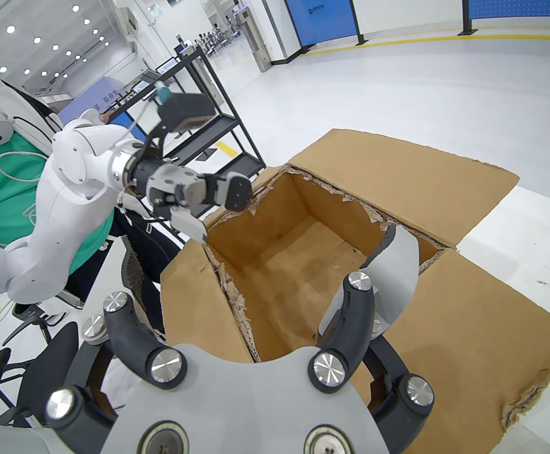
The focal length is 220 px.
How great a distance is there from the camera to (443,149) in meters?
1.360

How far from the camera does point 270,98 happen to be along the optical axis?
322.3cm

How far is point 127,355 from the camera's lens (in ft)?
0.206

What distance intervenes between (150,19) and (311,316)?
6.287 metres

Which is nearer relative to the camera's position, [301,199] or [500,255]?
[500,255]

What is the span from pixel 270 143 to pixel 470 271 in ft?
7.797

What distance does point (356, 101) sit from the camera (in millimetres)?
2151

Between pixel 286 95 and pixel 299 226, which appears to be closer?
pixel 299 226

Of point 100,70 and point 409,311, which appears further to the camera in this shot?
point 100,70

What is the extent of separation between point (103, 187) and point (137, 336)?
0.338m

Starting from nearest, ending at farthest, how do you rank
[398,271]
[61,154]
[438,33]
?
[398,271]
[61,154]
[438,33]

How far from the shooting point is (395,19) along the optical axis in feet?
8.292

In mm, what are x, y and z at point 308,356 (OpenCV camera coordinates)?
(9, 37, 65)

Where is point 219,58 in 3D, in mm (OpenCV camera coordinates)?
(-1232, -3659, 4579)

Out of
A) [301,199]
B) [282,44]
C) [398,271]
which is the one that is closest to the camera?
[398,271]

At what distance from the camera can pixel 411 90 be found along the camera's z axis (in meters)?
1.869

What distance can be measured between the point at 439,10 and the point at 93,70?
633.7 centimetres

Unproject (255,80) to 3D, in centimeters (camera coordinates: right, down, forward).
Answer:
(-40.1, -286.6, 422.7)

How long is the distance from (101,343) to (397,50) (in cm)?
346.0

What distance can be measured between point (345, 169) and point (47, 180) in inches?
17.67

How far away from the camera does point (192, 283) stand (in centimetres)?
34.9

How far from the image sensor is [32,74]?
12.537 feet

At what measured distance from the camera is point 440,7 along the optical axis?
2089 mm
